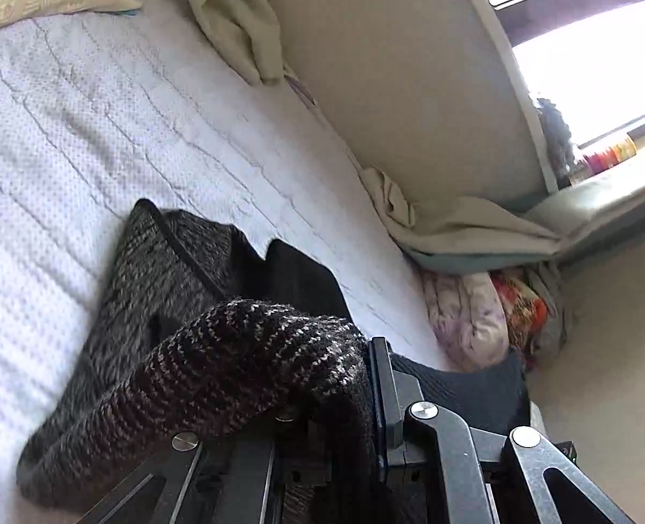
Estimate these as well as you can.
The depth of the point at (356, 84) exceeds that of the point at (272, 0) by 158 millimetres.
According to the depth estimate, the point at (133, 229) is 257 millimetres from the camera.
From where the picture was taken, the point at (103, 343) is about 196 millimetres away.
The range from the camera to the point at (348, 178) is 795 millimetres.
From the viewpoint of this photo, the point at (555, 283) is 895 millimetres away.
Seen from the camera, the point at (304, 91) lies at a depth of 753 millimetres.
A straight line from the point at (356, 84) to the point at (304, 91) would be 133 millimetres long.
